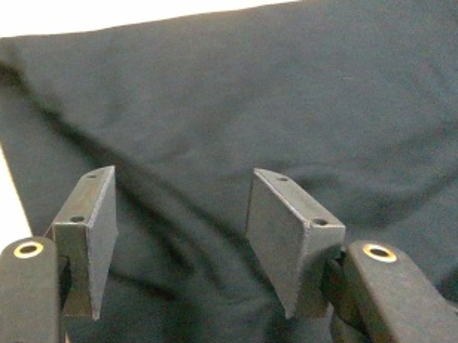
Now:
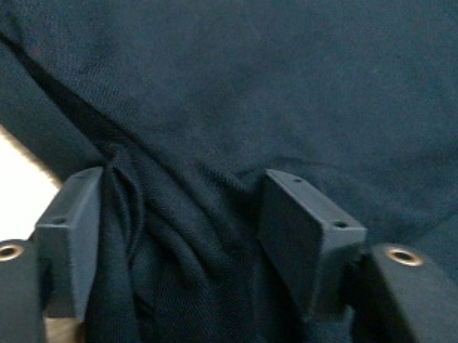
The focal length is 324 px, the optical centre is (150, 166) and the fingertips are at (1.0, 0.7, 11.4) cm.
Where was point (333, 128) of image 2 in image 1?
[319, 131]
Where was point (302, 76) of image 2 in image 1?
[284, 95]
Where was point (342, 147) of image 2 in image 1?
[329, 145]
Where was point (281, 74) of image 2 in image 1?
[265, 97]
